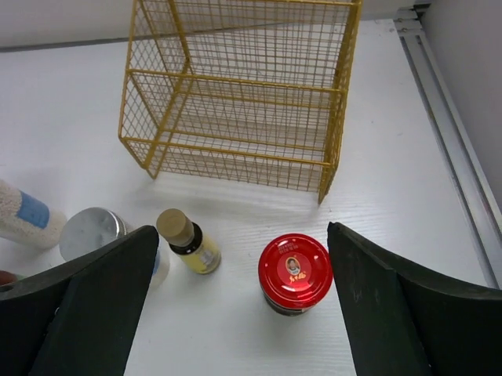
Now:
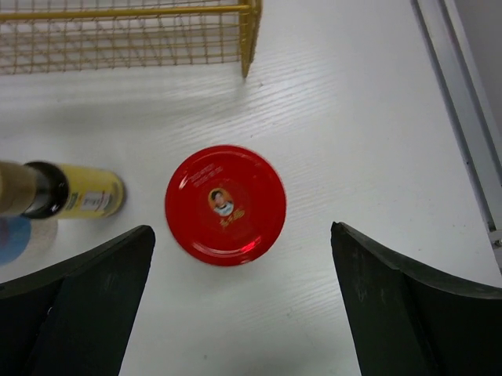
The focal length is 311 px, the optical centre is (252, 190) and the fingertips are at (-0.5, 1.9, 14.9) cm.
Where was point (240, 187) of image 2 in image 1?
[306, 260]
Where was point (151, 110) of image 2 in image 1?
[251, 212]
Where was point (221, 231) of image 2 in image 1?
[289, 283]
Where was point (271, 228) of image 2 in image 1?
[320, 290]
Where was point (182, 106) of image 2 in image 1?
[272, 213]
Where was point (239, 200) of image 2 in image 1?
[304, 267]
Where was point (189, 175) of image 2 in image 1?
[277, 245]
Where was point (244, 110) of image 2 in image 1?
[314, 225]
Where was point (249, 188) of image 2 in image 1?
[312, 262]
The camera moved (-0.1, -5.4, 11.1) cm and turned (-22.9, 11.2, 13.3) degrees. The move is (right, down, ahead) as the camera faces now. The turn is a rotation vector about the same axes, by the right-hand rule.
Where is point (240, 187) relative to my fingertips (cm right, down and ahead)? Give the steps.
Match in image 1: (306, 260)
Lens distortion: small
Without the rotation = (306, 260) rotated by (22.9, -11.2, -13.3) degrees = (244, 128)
Parallax in y = 128 − 187 = -59 px
Pixels from centre = 128 − 190 = -62 px
Depth = (focal length × move down − pixels from centre × move ahead) ÷ parallax = (311 × (-5.4) − (-62) × 11.1) ÷ (-59) = (-1679.4 − (-688.2)) ÷ (-59) = -991.2 ÷ (-59) = 16.8 cm
Right of the camera = (x − centre x) × depth ÷ focal length = (240 − 252) × 16.8 ÷ 311 = -0.6 cm
Down from the camera = (y − centre y) × depth ÷ focal length = (187 − 190) × 16.8 ÷ 311 = -0.2 cm
From the fingertips = (right, down, depth) − fingertips = (-0.6, -0.2, 16.8) − (-0.5, 1.9, 14.9) = (-0.1, -2.1, 1.9) cm
Between the fingers? no
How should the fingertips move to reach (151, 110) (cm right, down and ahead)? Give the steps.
Match in image 1: (251, 212)
Lens distortion: small
Without the rotation = (251, 212) rotated by (22.9, -11.2, -13.3) degrees = (178, 91)
Parallax in x = 178 − 151 = 27 px
Pixels from centre = 178 − 252 = -74 px
Depth = (focal length × move right − pixels from centre × move ahead) ÷ parallax = (311 × (-0.1) − (-74) × 11.1) ÷ 27 = (-31.1 − (-821.4)) ÷ 27 = 790.3 ÷ 27 = 29.3 cm
Right of the camera = (x − centre x) × depth ÷ focal length = (151 − 252) × 29.3 ÷ 311 = -9.5 cm
Down from the camera = (y − centre y) × depth ÷ focal length = (110 − 190) × 29.3 ÷ 311 = -7.5 cm
From the fingertips = (right, down, depth) − fingertips = (-9.5, -7.5, 29.3) − (-0.5, 1.9, 14.9) = (-9.0, -9.4, 14.4) cm
Between the fingers? no
